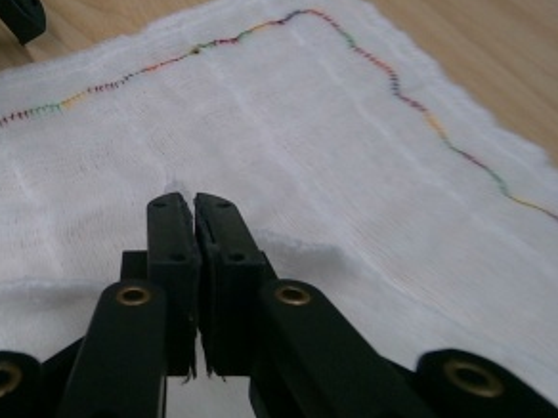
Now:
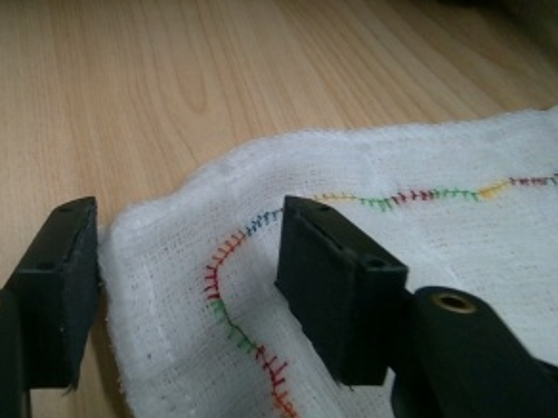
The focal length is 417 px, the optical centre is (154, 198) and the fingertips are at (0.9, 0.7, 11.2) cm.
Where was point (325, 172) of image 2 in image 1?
out of view
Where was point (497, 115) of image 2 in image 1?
[91, 45]
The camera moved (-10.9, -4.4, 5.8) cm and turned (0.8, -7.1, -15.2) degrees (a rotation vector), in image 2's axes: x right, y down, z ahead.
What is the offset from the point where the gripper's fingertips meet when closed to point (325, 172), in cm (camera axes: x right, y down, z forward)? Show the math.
In image 1: out of view, so can't triangulate
Depth ~ 13.1 cm
Right of the camera = (x - centre x) * depth / focal length = (325 - 154) * 13.1 / 417 = 5.4 cm
Down from the camera = (y - centre y) * depth / focal length = (172 - 198) * 13.1 / 417 = -0.8 cm
From the fingertips = (right, down, depth) - fingertips = (5.4, -0.8, 13.1) - (0.9, 0.7, 11.2) = (4.5, -1.5, 1.9) cm
Is that point where the fingertips would close? no
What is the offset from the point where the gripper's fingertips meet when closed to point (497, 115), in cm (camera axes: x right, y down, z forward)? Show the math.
In image 1: (91, 45)
Lens distortion: small
Without the rotation = (91, 45) rotated by (-0.8, 7.1, 15.2) degrees = (184, 48)
Shift in x = 184 - 497 = -313 px
Pixels from centre = 184 - 154 = 30 px
Depth = (focal length * move right - pixels from centre * move ahead) / shift = (417 * (-10.9) - 30 * 5.8) / (-313) = (-4545.3 - 174) / (-313) = -4719.3 / (-313) = 15.1 cm
Right of the camera ~ 12.6 cm
Down from the camera ~ -3.0 cm
From the fingertips = (right, down, depth) - fingertips = (12.6, -3.0, 15.1) - (0.9, 0.7, 11.2) = (11.7, -3.7, 3.9) cm
Is that point where the fingertips would close? no
